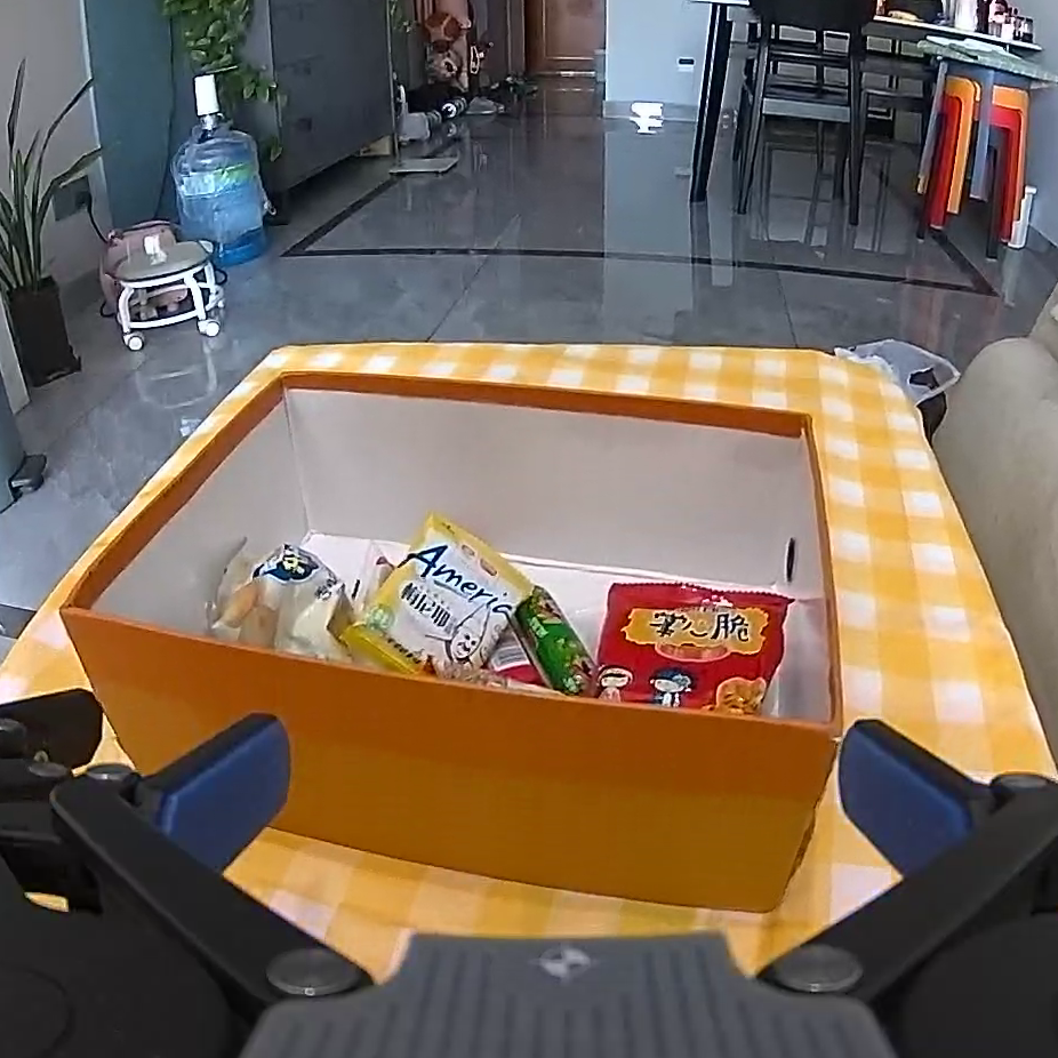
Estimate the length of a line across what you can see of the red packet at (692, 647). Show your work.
Physical size: about 8.0 cm
Edges: (601, 637), (781, 657)
Apparent size = sqrt((781 - 601)^2 + (657 - 637)^2) = 181 px
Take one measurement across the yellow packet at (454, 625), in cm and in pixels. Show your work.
Physical size: about 6.0 cm
Edges: (390, 576), (490, 652)
Apparent size = sqrt((490 - 390)^2 + (652 - 576)^2) = 126 px
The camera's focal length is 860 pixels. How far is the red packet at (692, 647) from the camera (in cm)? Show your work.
Depth = focal length * physical size / apparent size = 860 * 8.0 / 181 = 38.0 cm
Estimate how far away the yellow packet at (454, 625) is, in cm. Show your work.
Depth = focal length * physical size / apparent size = 860 * 6.0 / 126 = 41.0 cm
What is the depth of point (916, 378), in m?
1.072
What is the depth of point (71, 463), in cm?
139.2
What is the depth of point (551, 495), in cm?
47.2
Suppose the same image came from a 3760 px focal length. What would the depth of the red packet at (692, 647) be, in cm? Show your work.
Depth = focal length * physical size / apparent size = 3760 * 8.0 / 181 = 166.2 cm
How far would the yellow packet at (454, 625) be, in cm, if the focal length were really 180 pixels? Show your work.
Depth = focal length * physical size / apparent size = 180 * 6.0 / 126 = 8.6 cm
